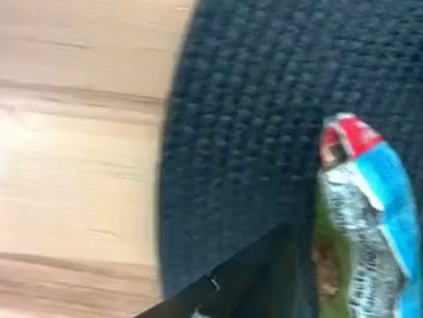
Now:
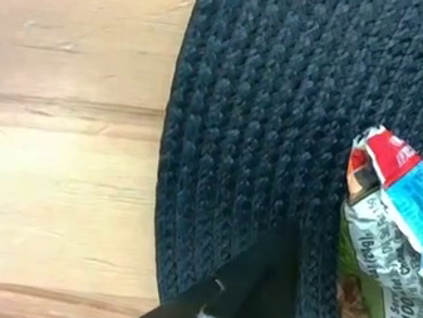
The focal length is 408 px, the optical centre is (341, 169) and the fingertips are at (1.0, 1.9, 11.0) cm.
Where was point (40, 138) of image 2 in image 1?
[52, 123]
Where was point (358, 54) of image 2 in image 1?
[330, 54]
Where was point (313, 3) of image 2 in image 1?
[293, 10]
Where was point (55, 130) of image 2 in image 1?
[66, 115]
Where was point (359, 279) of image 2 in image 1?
[332, 240]
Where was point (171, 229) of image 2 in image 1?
[170, 202]
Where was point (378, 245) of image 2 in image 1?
[347, 205]
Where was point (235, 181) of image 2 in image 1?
[226, 160]
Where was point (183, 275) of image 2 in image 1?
[181, 243]
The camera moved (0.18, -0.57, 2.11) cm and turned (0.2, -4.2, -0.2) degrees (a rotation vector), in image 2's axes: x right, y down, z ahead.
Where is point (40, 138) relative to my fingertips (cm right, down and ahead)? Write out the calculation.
In image 1: (52, 123)
Lens distortion: small
With the camera's turn undone = (52, 123) rotated by (-0.2, 4.2, 0.2) degrees = (95, 126)
Parallax in x = 95 - 40 = 55 px
Pixels from centre = 95 - 341 = -246 px
Depth = (focal length * move right - pixels from centre * move ahead) / parallax = (408 * 0.18 - (-246) * 2.11) / 55 = (73.44 - (-519.06)) / 55 = 592.5 / 55 = 10.8 cm
Right of the camera = (x - centre x) * depth / focal length = (40 - 341) * 10.8 / 408 = -8.0 cm
Down from the camera = (y - centre y) * depth / focal length = (138 - 169) * 10.8 / 408 = -0.8 cm
Offset = (right, down, depth) - fingertips = (-8.0, -0.8, 10.8) - (1.0, 1.9, 11.0) = (-9.0, -2.7, -0.2) cm
Is that point where the fingertips would close? no
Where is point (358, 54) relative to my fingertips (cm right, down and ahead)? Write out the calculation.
In image 1: (330, 54)
Lens distortion: small
With the camera's turn undone = (330, 54) rotated by (-0.2, 4.2, 0.2) degrees = (360, 55)
Parallax in x = 360 - 358 = 2 px, too small to triangulate
Depth ~ 9.9 cm
Right of the camera = (x - centre x) * depth / focal length = (358 - 341) * 9.9 / 408 = 0.4 cm
Down from the camera = (y - centre y) * depth / focal length = (54 - 169) * 9.9 / 408 = -2.8 cm
Offset = (right, down, depth) - fingertips = (0.4, -2.8, 9.9) - (1.0, 1.9, 11.0) = (-0.6, -4.7, -1.1) cm
Is that point where the fingertips would close? no
